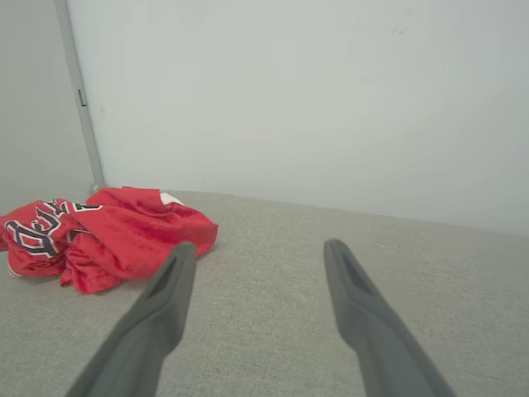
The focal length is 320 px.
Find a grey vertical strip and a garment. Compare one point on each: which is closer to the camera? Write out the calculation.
Grey vertical strip: at (81, 96), depth ≈ 71.4 cm
Garment: at (101, 242), depth ≈ 28.8 cm
Compare the depths: 28.8 < 71.4
Answer: garment
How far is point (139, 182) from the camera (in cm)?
80.9
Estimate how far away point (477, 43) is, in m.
0.522
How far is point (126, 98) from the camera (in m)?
0.712
